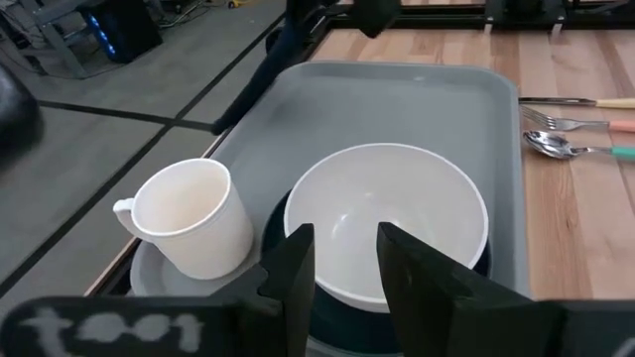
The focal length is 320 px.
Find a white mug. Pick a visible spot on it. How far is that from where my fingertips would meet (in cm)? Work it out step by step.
Where the fingertips would meet: pixel (349, 237), depth ≈ 11.0 cm
White mug: pixel (184, 213), depth ≈ 31.1 cm
Ahead = object depth − fingertip depth = 31.1 − 11.0 = 20.1 cm
Right of the fingertips ≈ -14.2 cm
Down from the fingertips ≈ 1.2 cm
Straight-line distance = √(ahead² + right² + down²) = √(20.1² + (-14.2)² + 1.2²) = 24.6 cm
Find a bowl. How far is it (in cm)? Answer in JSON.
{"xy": [380, 182], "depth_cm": 30.4}
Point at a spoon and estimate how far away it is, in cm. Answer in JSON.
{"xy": [548, 143], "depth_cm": 35.5}
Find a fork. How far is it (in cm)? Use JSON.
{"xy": [561, 124], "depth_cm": 39.3}
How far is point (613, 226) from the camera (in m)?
0.29
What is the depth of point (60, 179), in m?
1.84
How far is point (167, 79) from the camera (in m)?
2.52
